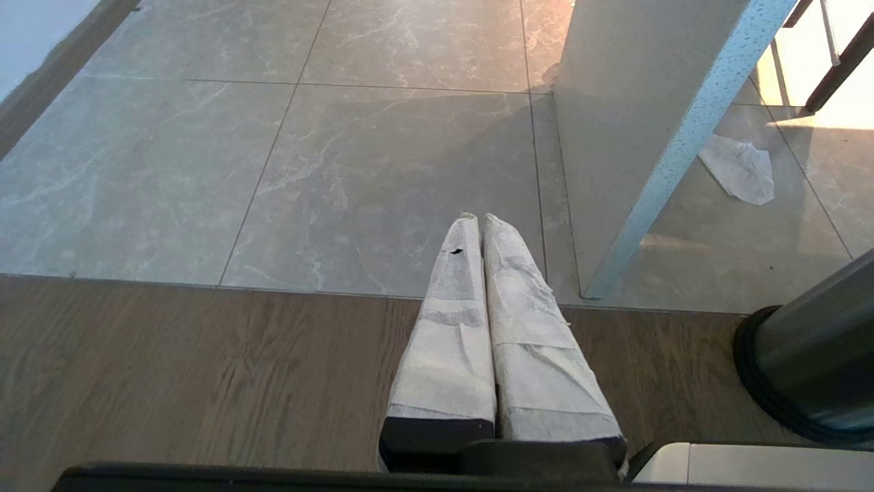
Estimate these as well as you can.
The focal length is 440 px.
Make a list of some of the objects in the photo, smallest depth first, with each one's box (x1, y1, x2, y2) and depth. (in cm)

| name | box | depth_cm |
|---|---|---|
| metal trash can | [733, 250, 874, 444] | 64.3 |
| dark wooden chair | [784, 0, 874, 113] | 99.7 |
| white crumpled tissue | [699, 135, 774, 206] | 102.3 |

